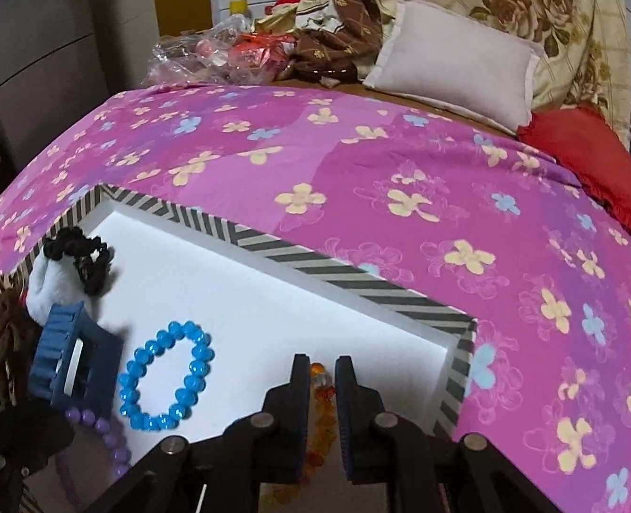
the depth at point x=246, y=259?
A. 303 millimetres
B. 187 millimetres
B
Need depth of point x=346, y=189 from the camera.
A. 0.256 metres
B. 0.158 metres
A
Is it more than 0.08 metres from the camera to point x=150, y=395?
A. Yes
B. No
A
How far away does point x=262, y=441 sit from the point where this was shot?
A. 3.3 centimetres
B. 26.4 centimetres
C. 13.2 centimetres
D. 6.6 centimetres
D
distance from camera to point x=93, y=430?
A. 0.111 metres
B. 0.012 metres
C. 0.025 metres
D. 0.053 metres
A
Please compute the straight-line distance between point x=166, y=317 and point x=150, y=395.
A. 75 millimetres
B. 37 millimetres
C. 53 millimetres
C
